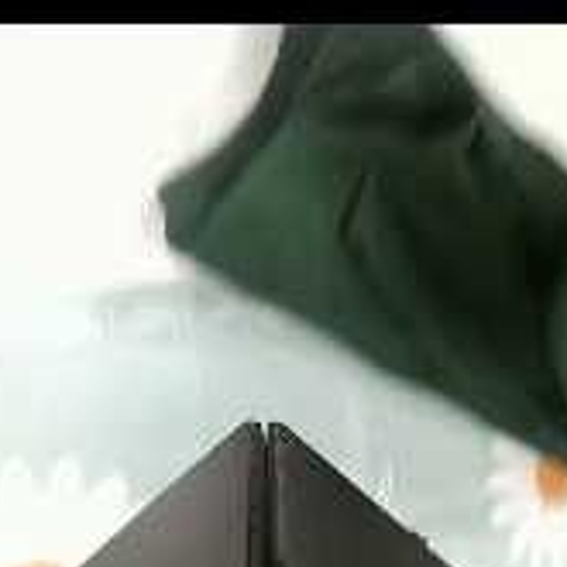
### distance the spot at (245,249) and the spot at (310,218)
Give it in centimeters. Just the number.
3.8

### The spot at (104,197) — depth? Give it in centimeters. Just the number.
34.1

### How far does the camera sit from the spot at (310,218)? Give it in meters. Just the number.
0.392

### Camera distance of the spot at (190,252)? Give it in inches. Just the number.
14.2

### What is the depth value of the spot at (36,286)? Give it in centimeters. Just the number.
32.4

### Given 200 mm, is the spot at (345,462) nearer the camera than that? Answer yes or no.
No

